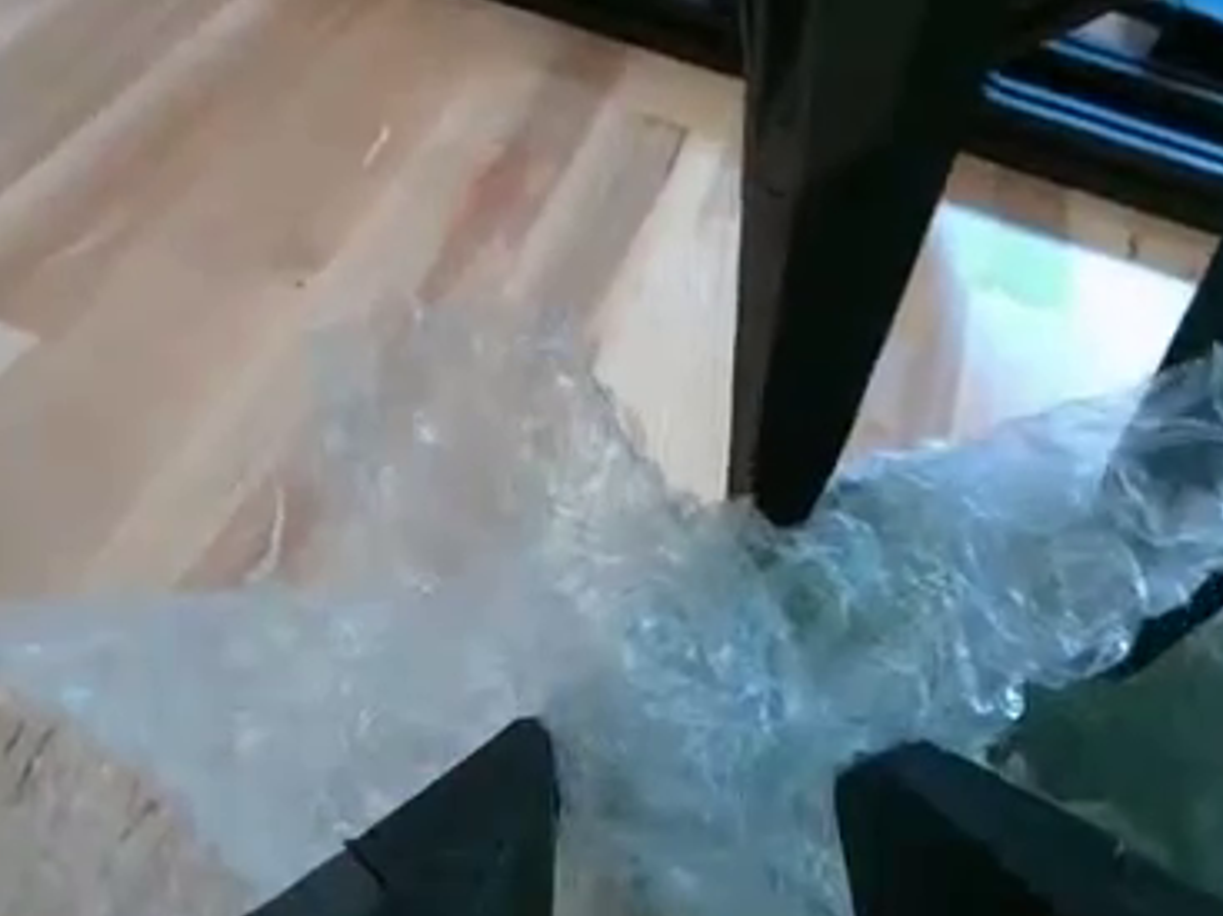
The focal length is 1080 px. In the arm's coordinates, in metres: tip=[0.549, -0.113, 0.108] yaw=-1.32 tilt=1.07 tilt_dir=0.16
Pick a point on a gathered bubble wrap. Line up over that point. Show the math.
Gathered bubble wrap: pixel (694, 737)
Going straight down, the gripper lands at: (664, 826)
Error right in the image ≈ 0.002 m
Error up in the image ≈ 0.010 m
Image right, in the arm's axes = (cos(yaw), sin(yaw)) = (cos(-1.32), sin(-1.32)) = (0.248, -0.969)
Image up, in the arm's axes = (-sin(yaw), cos(yaw)) = (0.969, 0.248)
Move = error right * image right + error up * image up = 0.002 * (0.248, -0.969) + 0.010 * (0.969, 0.248) = (0.010, 0.001) m
Goal = tip + move = (0.549, -0.113) + (0.010, 0.001) = (0.559, -0.112) m
Distance to move = sqrt(0.010^2 + 0.001^2) = 0.010 m
Lined up before the move (within 0.02 m)? 0.010 < 0.02, so yes
